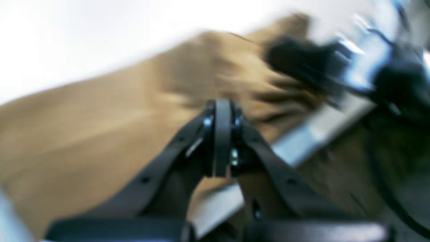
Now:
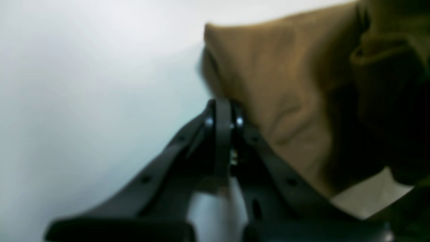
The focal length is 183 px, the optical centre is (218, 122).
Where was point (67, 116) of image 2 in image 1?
out of view
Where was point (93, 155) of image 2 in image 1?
out of view
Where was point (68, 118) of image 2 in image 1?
out of view
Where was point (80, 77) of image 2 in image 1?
out of view
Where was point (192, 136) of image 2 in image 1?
on the gripper
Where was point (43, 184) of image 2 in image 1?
out of view
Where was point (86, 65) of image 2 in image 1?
out of view
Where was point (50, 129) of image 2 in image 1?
out of view
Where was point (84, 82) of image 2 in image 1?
out of view
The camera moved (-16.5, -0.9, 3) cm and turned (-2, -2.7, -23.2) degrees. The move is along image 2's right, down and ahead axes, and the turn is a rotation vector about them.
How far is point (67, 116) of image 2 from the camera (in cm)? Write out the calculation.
In image 1: out of view, so can't triangulate
Estimated depth ~ 8.6 cm
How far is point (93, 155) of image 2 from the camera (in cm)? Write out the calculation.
In image 1: out of view, so can't triangulate
Estimated depth ~ 9.0 cm
